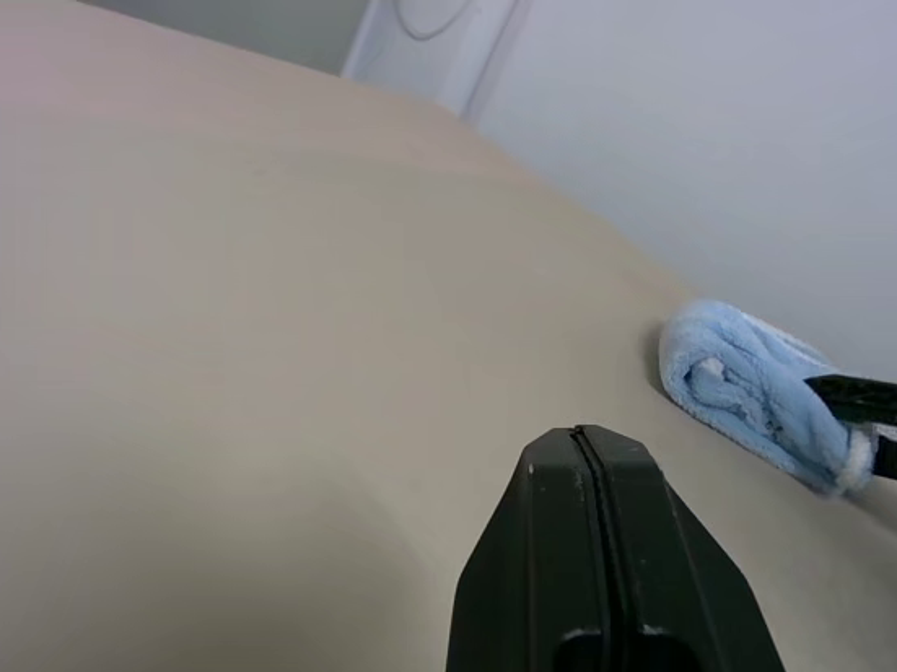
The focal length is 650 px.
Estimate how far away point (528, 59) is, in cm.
82.6
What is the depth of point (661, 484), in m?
0.073
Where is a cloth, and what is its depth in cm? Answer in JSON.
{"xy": [731, 370], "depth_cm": 37.4}
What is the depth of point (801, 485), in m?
0.390
